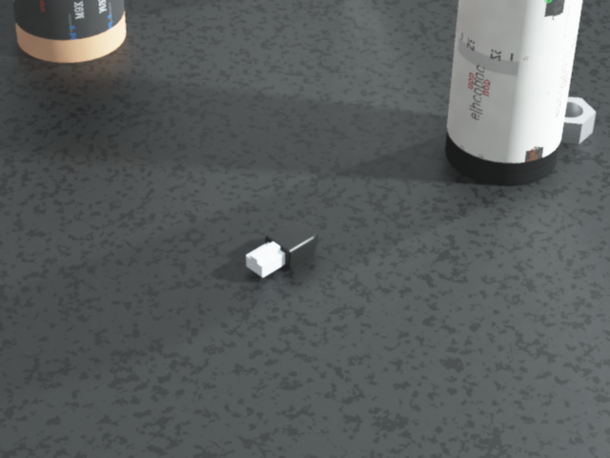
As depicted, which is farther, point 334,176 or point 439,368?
point 334,176

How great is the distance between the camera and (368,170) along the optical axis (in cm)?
74.4

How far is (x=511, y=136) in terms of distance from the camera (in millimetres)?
716

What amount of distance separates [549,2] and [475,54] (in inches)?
1.87

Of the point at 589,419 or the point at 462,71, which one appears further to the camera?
the point at 462,71

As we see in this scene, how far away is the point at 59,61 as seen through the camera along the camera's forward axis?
82.5 centimetres

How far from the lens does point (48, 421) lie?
23.49 inches

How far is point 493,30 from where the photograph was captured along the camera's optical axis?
2.241ft

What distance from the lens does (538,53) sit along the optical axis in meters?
0.687

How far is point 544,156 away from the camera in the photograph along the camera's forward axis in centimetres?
73.2

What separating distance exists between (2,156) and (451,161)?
0.783 ft

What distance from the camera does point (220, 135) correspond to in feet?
2.518

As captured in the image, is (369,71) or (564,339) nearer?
(564,339)

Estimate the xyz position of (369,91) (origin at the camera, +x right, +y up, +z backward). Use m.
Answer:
(0.037, 0.079, -0.806)

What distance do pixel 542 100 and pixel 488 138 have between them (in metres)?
0.034

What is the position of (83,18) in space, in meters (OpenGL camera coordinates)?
(-0.127, 0.121, -0.810)
